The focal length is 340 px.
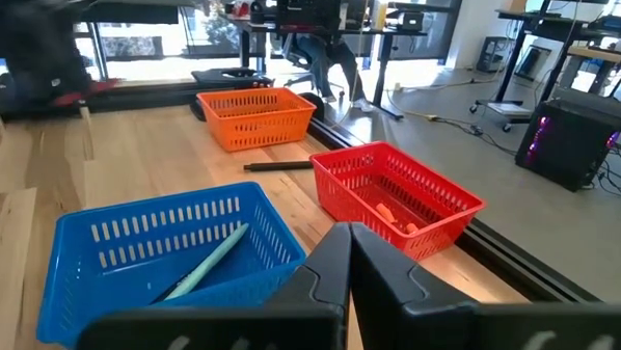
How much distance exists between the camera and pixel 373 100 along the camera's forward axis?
3550 millimetres

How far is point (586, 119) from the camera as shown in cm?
217.3

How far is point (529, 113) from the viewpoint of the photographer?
10.959 ft

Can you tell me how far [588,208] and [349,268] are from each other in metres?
2.726

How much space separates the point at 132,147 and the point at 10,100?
8.50 inches

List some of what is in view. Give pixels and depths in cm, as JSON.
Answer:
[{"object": "teal pen", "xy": [212, 263], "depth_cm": 27.4}]

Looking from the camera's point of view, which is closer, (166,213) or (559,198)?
(166,213)

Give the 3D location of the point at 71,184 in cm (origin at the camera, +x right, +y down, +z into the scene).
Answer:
(-26.9, 1.1, 38.1)

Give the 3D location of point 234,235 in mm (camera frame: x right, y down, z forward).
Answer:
(-67, 53, 299)

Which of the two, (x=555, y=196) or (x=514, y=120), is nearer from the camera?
(x=555, y=196)

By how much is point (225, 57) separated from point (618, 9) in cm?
337.9

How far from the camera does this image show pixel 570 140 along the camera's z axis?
2.264 metres

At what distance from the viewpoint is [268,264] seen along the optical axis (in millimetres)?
283

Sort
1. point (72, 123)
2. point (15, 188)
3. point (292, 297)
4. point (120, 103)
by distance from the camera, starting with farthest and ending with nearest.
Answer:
point (120, 103), point (72, 123), point (15, 188), point (292, 297)

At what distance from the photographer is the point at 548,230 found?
6.157ft

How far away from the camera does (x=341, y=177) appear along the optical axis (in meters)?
0.403

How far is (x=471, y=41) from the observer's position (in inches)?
194.17

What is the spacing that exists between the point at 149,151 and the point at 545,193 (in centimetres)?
254.2
